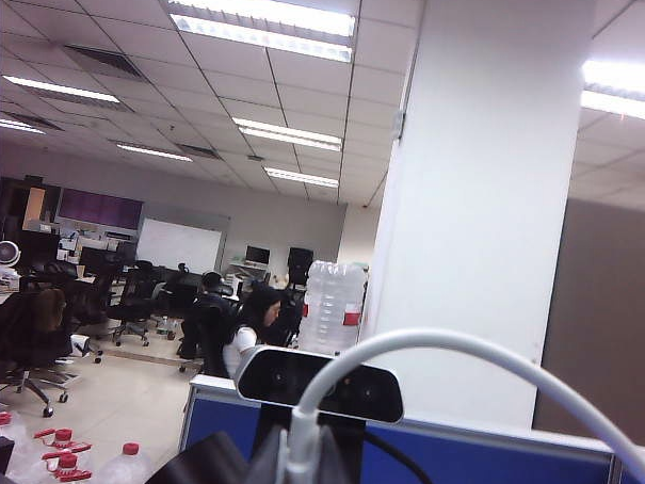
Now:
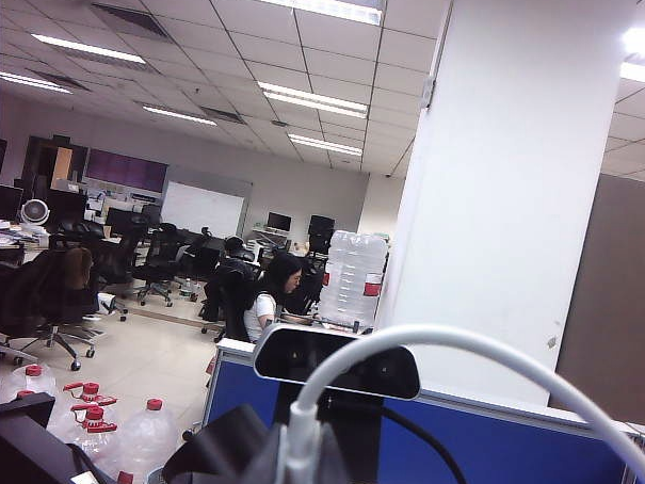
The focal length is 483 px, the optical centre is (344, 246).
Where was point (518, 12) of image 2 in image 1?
[481, 47]
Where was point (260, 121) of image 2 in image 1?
[236, 155]
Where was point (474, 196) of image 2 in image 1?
[449, 223]
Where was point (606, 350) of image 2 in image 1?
[584, 371]
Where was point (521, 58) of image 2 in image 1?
[487, 90]
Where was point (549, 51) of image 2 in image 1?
[512, 84]
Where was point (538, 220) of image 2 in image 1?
[512, 244]
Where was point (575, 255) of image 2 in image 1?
[548, 278]
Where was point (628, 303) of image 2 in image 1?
[603, 323]
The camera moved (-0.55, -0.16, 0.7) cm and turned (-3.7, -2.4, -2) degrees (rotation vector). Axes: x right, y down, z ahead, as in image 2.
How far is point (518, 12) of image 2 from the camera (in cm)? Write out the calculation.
In image 1: (481, 47)
Lens distortion: small
Without the rotation = (481, 47) rotated by (3.7, 2.4, 2) degrees = (515, 12)
Parallax in x = 515 - 518 = -3 px, too small to triangulate
Depth by eye ~ 168.7 cm
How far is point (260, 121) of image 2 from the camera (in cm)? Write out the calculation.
In image 1: (236, 155)
Lens distortion: small
Without the rotation = (236, 155) rotated by (3.7, 2.4, 2) degrees = (259, 120)
Parallax in x = 259 - 260 = -1 px, too small to triangulate
Depth by eye ~ 510.3 cm
